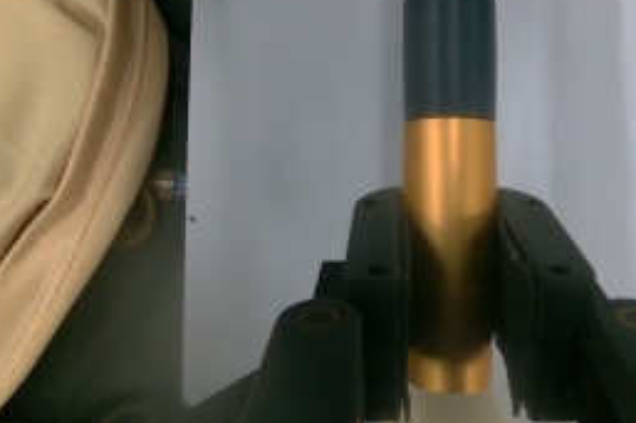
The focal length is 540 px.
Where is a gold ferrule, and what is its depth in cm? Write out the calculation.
Location: (451, 144)
Opposite edges: (449, 119), (449, 392)
Span in the image = 392 - 119 = 273 px
True span: about 4.0 cm
Distance = focal length * true span / span in the image = 540 * 4.0 / 273 = 7.9 cm
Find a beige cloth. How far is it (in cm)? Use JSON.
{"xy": [21, 53], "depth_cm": 20.5}
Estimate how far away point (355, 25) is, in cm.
15.9
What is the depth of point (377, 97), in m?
0.16
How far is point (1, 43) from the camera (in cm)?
20.3
